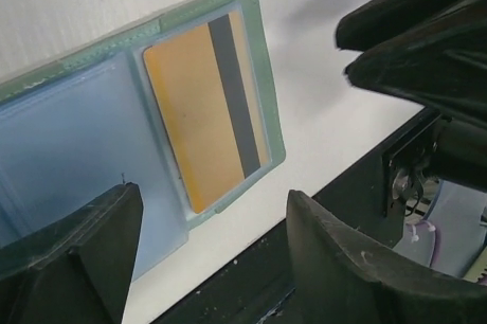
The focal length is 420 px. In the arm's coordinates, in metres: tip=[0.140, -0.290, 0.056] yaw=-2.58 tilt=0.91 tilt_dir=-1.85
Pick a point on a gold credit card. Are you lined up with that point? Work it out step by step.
Gold credit card: at (200, 71)
Where the gripper would land if lowered vertically: (138, 162)
Gap right in the picture ~ 0.035 m
Gap up in the picture ~ 0.035 m
Picture right, in the arm's axes = (cos(yaw), sin(yaw)) = (cos(-2.58), sin(-2.58)) = (-0.846, -0.533)
Picture up, in the arm's axes = (-sin(yaw), cos(yaw)) = (0.533, -0.846)
Move = gap right * picture right + gap up * picture up = 0.035 * (-0.846, -0.533) + 0.035 * (0.533, -0.846) = (-0.011, -0.048) m
New position = tip + move = (0.140, -0.290) + (-0.011, -0.048) = (0.129, -0.338) m
Length of the move = sqrt((-0.011)**2 + (-0.048)**2) = 0.049 m
Lined up (within 0.02 m)? 0.049 >= 0.02, so no
